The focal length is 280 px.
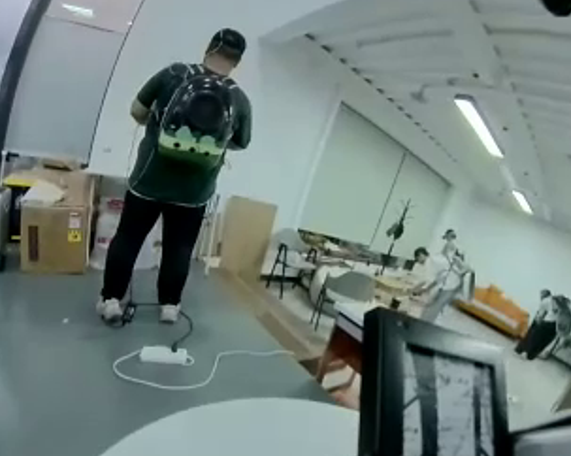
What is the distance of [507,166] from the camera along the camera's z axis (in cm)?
360.3

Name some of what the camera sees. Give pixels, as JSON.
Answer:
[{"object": "backpack", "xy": [196, 114]}]

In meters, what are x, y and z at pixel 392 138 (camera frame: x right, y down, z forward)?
(1.618, -1.501, 4.429)

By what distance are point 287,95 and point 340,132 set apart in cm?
95.2

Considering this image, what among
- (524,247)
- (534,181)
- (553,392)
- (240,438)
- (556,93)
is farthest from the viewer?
(524,247)

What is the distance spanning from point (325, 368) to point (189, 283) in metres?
1.461

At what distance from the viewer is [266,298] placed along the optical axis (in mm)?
3019

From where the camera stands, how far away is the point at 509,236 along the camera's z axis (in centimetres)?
452.5

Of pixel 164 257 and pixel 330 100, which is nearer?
pixel 164 257

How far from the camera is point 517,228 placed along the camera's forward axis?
4444 millimetres

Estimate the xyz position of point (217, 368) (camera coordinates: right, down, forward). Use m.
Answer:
(-0.387, 0.699, 1.393)

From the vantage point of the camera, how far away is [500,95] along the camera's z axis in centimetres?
223.2

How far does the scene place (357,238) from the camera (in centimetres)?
469.9

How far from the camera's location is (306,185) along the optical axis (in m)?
3.792

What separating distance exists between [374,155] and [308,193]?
1.335m

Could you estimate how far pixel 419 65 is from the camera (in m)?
2.665

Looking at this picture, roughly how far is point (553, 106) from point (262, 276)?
3.736 meters

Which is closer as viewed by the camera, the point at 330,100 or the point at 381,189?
the point at 330,100
